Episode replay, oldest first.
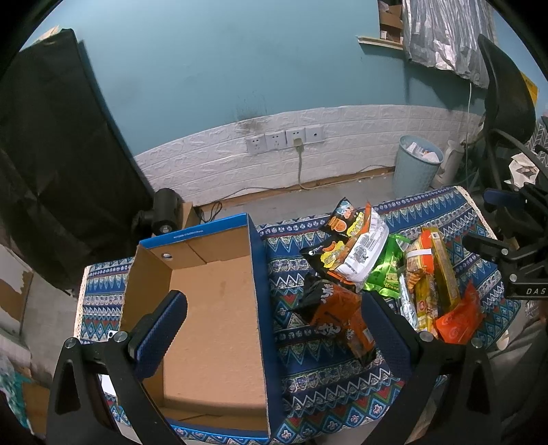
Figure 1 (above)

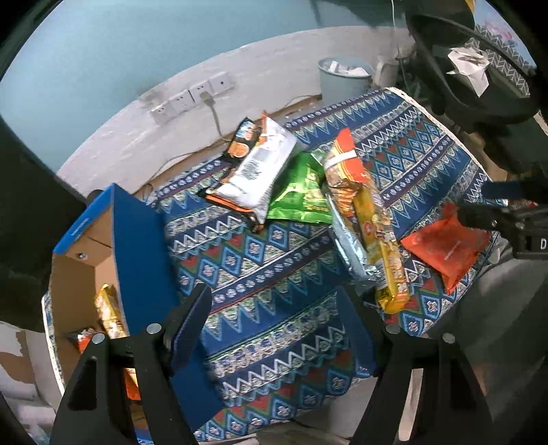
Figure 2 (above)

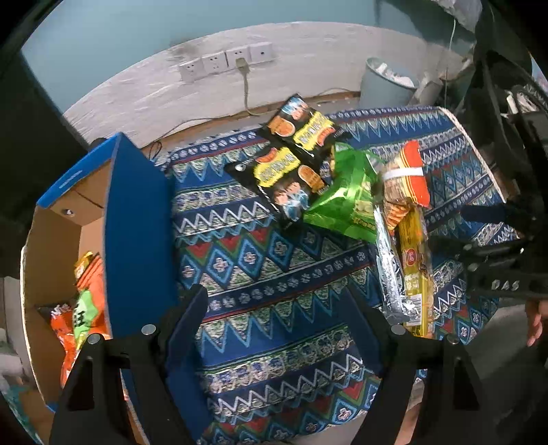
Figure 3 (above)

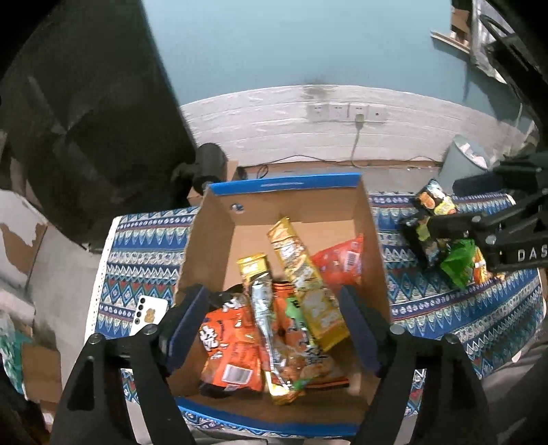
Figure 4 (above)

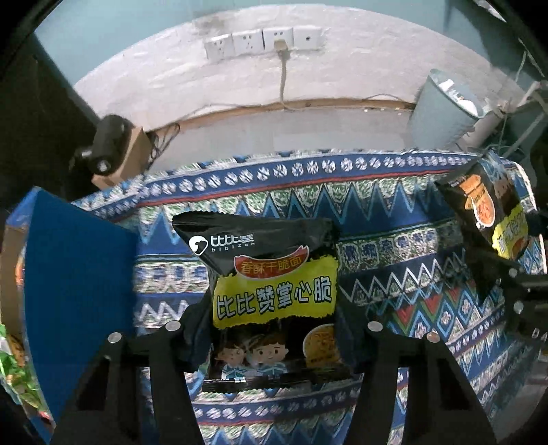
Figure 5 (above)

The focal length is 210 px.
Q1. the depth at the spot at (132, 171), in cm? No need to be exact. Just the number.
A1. 60

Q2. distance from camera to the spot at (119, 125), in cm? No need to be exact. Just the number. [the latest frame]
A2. 55

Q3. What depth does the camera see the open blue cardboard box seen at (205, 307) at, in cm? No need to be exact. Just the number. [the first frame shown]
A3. 36

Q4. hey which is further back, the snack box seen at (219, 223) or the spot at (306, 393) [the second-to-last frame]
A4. snack box seen at (219, 223)

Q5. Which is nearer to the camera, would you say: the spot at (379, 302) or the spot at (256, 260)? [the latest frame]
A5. spot at (256, 260)

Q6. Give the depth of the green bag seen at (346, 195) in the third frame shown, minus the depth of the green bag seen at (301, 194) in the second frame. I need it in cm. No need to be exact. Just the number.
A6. -5

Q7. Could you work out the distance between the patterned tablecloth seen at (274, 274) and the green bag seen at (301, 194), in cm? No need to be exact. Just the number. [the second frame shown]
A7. 11

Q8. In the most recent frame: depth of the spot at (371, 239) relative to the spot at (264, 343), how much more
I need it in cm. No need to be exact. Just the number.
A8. 9

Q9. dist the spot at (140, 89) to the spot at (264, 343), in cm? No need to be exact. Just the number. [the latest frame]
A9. 81

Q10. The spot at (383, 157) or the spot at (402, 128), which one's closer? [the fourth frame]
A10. spot at (402, 128)

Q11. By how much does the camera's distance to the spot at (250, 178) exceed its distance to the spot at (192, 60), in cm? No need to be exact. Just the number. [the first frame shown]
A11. 46

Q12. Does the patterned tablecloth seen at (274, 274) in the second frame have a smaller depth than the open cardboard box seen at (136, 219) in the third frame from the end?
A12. no

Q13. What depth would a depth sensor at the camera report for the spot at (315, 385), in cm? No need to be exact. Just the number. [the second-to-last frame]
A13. 19

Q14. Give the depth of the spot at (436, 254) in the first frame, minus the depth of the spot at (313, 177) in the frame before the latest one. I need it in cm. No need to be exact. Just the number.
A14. 6

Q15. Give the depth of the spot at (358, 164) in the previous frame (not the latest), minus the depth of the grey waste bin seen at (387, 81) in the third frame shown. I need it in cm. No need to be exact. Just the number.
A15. 40

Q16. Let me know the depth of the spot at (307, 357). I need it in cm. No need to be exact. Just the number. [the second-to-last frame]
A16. 19

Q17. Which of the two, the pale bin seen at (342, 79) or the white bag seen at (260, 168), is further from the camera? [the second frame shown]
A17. pale bin

